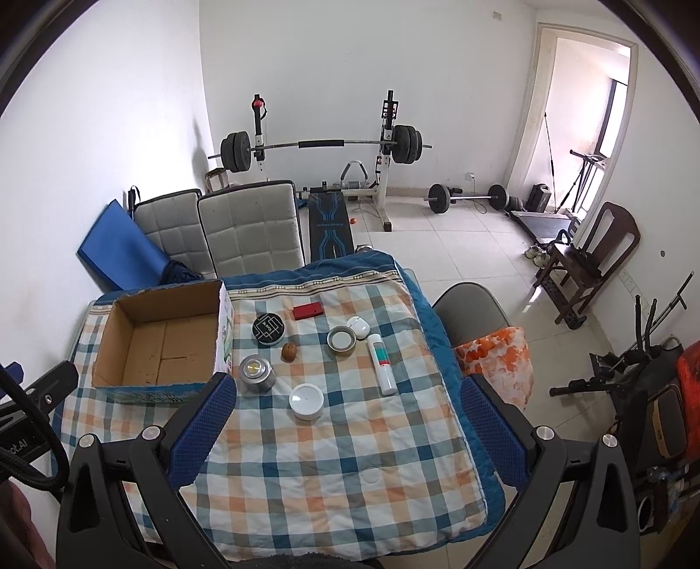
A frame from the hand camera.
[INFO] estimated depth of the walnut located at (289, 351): 59.3 cm
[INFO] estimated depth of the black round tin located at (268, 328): 62.5 cm
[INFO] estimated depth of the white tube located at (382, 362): 57.6 cm
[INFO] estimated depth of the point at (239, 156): 167.9 cm
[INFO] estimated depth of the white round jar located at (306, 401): 50.3 cm
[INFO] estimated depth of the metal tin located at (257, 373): 52.1 cm
